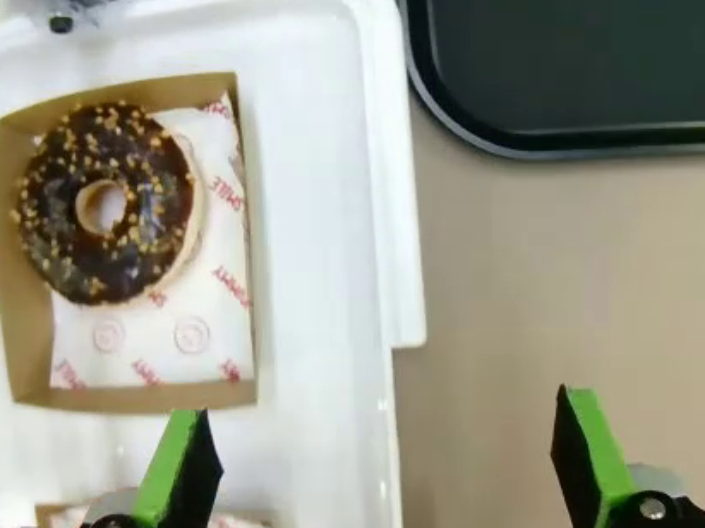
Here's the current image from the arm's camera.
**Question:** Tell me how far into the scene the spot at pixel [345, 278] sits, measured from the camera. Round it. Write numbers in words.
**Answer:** twenty-eight centimetres

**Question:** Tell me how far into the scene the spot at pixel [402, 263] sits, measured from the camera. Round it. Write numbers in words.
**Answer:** twenty-six centimetres

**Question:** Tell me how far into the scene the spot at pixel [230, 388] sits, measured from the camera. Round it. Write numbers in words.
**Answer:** twenty-seven centimetres

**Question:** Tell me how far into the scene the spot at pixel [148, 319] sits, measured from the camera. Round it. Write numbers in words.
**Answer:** twenty-nine centimetres

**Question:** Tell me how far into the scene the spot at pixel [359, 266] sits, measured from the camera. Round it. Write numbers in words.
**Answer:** twenty-eight centimetres

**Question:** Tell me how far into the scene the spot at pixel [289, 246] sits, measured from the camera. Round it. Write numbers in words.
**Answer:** twenty-eight centimetres

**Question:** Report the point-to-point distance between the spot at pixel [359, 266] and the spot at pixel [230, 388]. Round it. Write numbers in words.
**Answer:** eight centimetres

